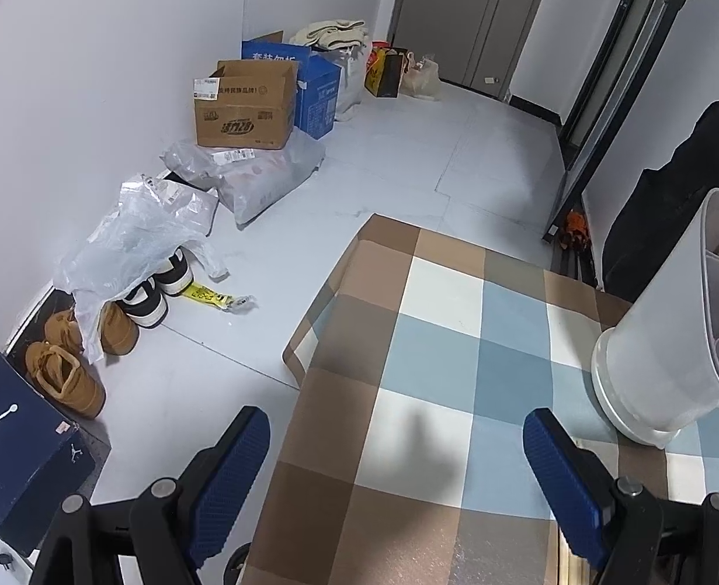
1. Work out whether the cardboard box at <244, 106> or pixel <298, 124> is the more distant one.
Pixel <298, 124>.
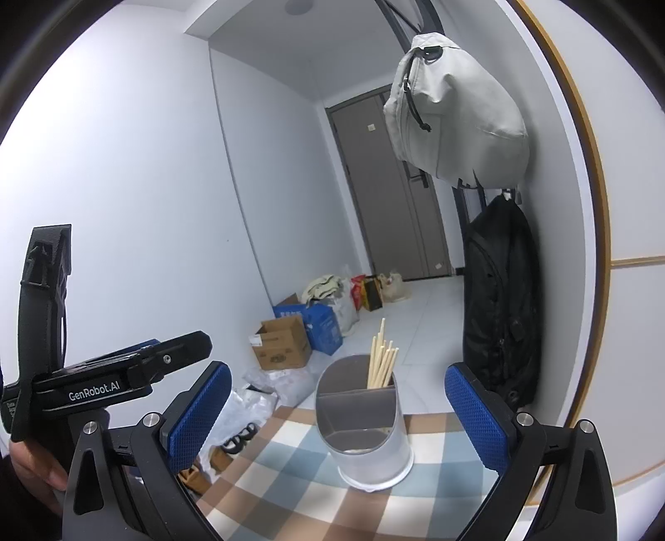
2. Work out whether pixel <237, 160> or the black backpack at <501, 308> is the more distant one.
Pixel <237, 160>.
